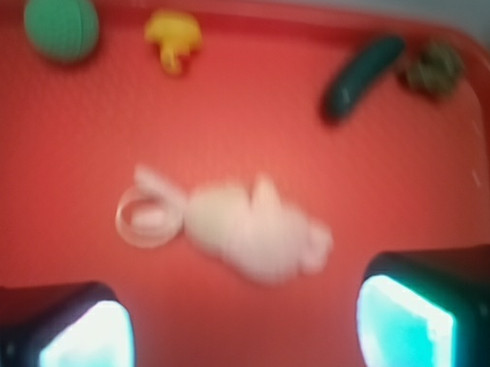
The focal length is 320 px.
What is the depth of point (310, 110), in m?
0.200
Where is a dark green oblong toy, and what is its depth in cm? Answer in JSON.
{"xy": [372, 61], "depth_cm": 18.9}
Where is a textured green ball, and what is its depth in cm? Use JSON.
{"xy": [62, 28], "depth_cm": 16.9}
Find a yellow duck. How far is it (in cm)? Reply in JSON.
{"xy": [173, 30], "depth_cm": 18.3}
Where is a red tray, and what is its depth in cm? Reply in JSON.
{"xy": [419, 172], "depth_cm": 20.1}
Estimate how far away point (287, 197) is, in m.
0.189
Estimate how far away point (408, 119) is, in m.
0.207
